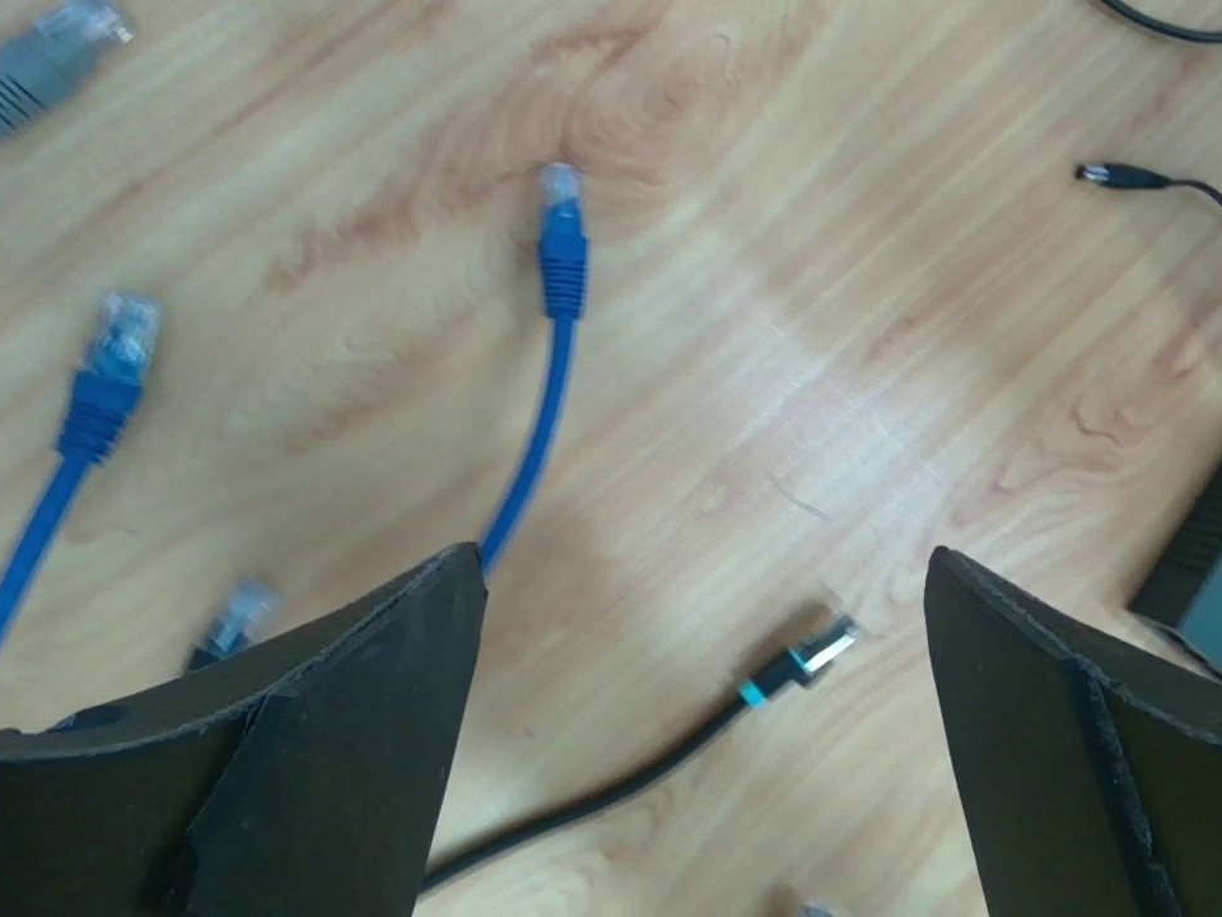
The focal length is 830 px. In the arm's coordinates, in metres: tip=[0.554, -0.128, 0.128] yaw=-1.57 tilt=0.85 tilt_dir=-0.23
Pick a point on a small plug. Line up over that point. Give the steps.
Small plug: pixel (1118, 176)
Going straight down, the gripper lands at: (617, 508)
Error right in the picture: about 0.175 m
Error up in the picture: about 0.115 m
Picture right, in the arm's axes = (cos(yaw), sin(yaw)) = (cos(-1.57), sin(-1.57)) = (0.001, -1.000)
Picture up, in the arm's axes = (-sin(yaw), cos(yaw)) = (1.000, 0.001)
Move = error right * picture right + error up * picture up = 0.175 * (0.001, -1.000) + 0.115 * (1.000, 0.001) = (0.115, -0.175) m
Target = tip + move = (0.554, -0.128) + (0.115, -0.175) = (0.669, -0.303) m
Distance to move = sqrt(0.115^2 + (-0.175)^2) = 0.209 m
Lined up before moving (within 0.02 m)? 0.209 >= 0.02, so no
